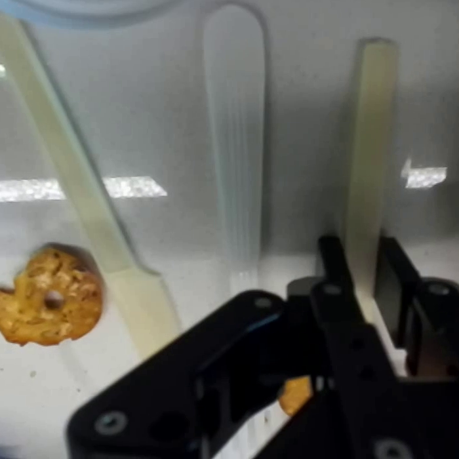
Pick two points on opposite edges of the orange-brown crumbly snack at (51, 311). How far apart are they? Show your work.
Actual size ≈ 2.9 cm
Edges: (21, 272), (72, 339)
Apparent size = √((72 − 21)² + (339 − 272)²) = 84 px
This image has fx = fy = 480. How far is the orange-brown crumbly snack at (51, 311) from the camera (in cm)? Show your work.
Depth = focal length × actual size / apparent size = 480 × 2.9 / 84 = 16.6 cm
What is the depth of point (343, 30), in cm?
13.8
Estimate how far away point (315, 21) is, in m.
0.136
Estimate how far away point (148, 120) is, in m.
0.143
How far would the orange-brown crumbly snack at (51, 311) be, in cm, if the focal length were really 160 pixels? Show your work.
Depth = focal length × actual size / apparent size = 160 × 2.9 / 84 = 5.5 cm
